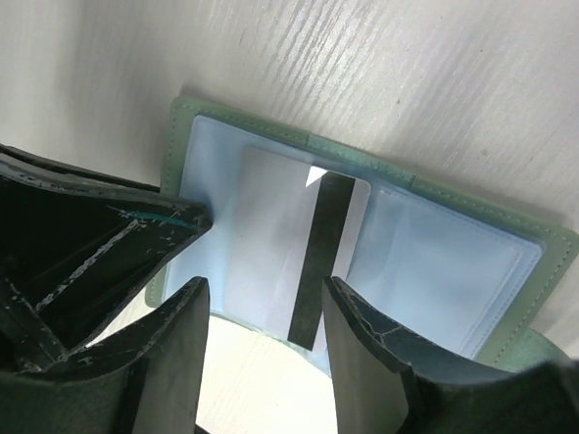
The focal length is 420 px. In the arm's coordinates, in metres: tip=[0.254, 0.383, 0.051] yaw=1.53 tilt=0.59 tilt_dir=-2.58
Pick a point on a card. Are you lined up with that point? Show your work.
Card: pixel (316, 245)
Going straight down, the gripper lands at: (300, 239)
Offset right in the picture ~ 0.007 m
Offset up in the picture ~ -0.002 m
Picture right, in the arm's axes = (cos(yaw), sin(yaw)) = (cos(1.53), sin(1.53)) = (0.041, 0.999)
Picture up, in the arm's axes = (-sin(yaw), cos(yaw)) = (-0.999, 0.041)
Move = offset right * picture right + offset up * picture up = 0.007 * (0.041, 0.999) + (-0.002) * (-0.999, 0.041) = (0.002, 0.007) m
Goal = tip + move = (0.254, 0.383) + (0.002, 0.007) = (0.256, 0.390) m
Distance to move = sqrt(0.002**2 + 0.007**2) = 0.007 m
Lined up (within 0.02 m)? 0.007 < 0.02, so yes
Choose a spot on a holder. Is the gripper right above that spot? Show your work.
Holder: pixel (444, 258)
Going straight down, the gripper lands at: (300, 239)
Offset right in the picture ~ 0.059 m
Offset up in the picture ~ 0.000 m
Picture right, in the arm's axes = (cos(yaw), sin(yaw)) = (cos(1.53), sin(1.53)) = (0.041, 0.999)
Picture up, in the arm's axes = (-sin(yaw), cos(yaw)) = (-0.999, 0.041)
Move = offset right * picture right + offset up * picture up = 0.059 * (0.041, 0.999) + 0.000 * (-0.999, 0.041) = (0.002, 0.059) m
Goal = tip + move = (0.254, 0.383) + (0.002, 0.059) = (0.256, 0.442) m
Distance to move = sqrt(0.002**2 + 0.059**2) = 0.059 m
Lined up (within 0.02 m)? 0.059 >= 0.02, so no
